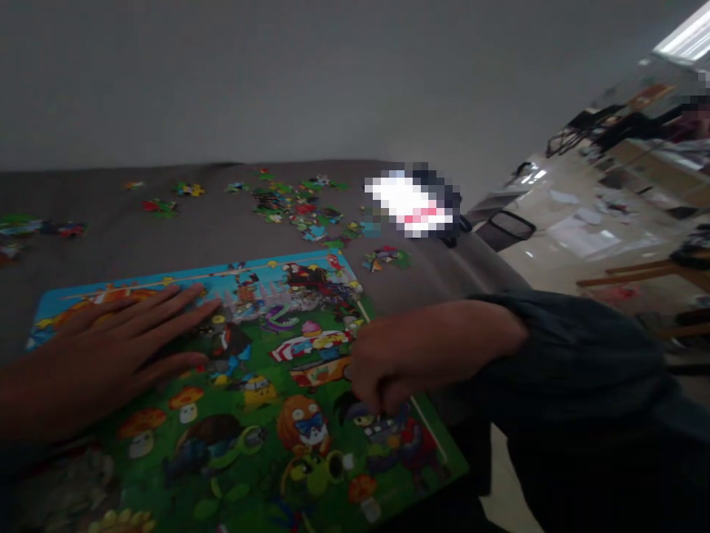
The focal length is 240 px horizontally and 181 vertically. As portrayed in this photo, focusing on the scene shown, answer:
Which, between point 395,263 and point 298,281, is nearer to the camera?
point 298,281

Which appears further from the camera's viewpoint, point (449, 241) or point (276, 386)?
point (449, 241)

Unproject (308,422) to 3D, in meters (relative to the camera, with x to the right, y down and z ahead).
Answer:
(-0.038, 0.167, 0.187)

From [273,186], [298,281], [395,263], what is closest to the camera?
[298,281]

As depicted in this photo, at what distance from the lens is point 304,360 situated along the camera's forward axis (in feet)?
0.71

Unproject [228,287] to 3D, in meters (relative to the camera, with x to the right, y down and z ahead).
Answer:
(-0.138, 0.029, 0.245)

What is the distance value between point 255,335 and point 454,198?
0.36m

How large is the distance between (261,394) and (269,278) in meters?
0.15

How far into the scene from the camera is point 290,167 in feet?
1.31

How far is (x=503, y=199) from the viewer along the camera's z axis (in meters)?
1.31

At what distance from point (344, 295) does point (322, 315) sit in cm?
4.1

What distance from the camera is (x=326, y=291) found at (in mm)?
271

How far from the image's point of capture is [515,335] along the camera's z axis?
0.15m

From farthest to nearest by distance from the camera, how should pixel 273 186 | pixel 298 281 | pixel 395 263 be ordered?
pixel 273 186, pixel 395 263, pixel 298 281

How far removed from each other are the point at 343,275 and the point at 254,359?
15.1 cm

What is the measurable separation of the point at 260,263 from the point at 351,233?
13.8 centimetres

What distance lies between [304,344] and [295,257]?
0.14 meters

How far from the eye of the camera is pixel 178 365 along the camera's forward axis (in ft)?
0.58

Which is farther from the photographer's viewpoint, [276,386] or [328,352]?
[328,352]

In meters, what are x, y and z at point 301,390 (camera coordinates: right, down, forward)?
(-0.046, 0.143, 0.201)

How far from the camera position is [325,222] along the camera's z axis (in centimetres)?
34.0

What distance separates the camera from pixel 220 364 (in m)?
0.20

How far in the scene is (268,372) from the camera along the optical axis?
20.4 cm
